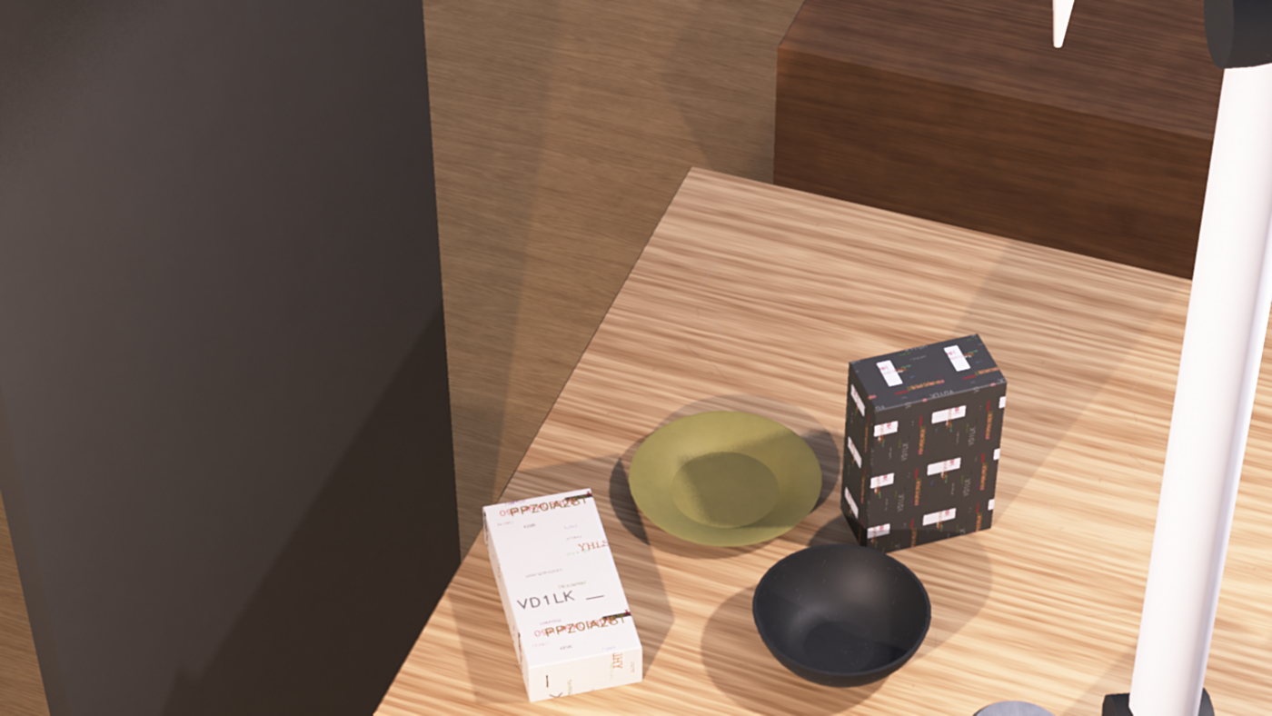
The camera sees the bowl @ (x=841, y=614) at a depth of 2.18 m.
Of the plate @ (x=725, y=478) and the spot at (x=452, y=65), the shallower in depth is the plate @ (x=725, y=478).
The z-distance from the camera to the box @ (x=922, y=443) is 2.16 m.
Looking through the camera, the spot at (x=1195, y=234) is about 3.43 m away.
